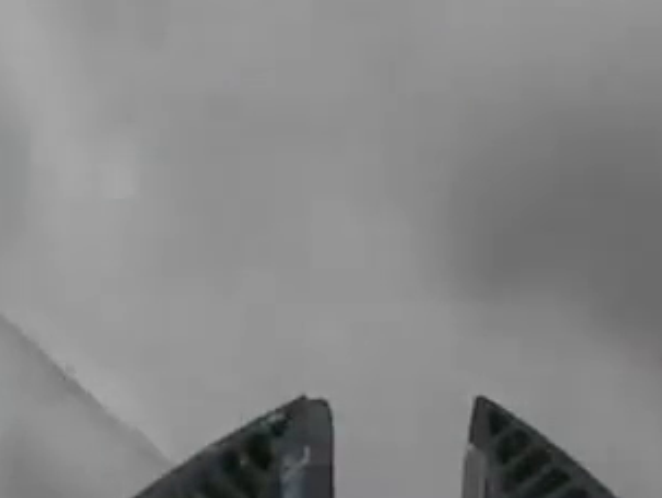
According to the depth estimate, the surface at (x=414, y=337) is 16 cm from the camera.
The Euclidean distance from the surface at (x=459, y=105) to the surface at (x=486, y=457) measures 5 cm.
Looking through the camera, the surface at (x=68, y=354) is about 17 cm away.
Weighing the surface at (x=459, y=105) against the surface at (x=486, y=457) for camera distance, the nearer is the surface at (x=486, y=457).
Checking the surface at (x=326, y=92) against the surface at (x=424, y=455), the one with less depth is the surface at (x=326, y=92).
